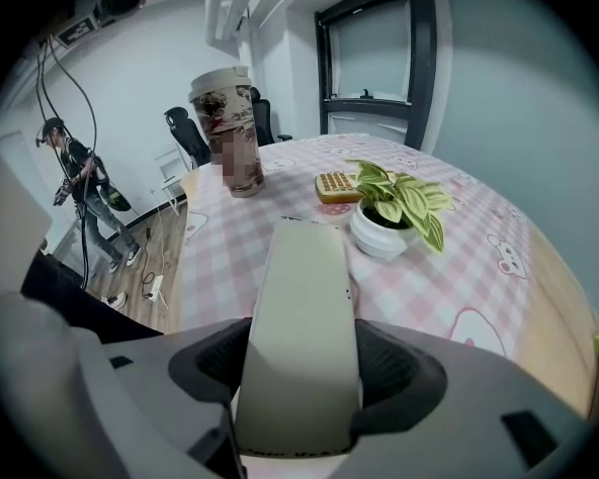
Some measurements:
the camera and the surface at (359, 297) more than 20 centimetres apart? no
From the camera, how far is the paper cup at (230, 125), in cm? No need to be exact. 17 centimetres
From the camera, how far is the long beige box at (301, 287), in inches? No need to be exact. 4 inches
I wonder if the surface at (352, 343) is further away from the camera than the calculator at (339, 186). no
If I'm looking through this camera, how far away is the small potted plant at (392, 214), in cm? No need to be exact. 9 centimetres
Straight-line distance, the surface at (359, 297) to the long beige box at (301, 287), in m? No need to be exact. 0.05 metres
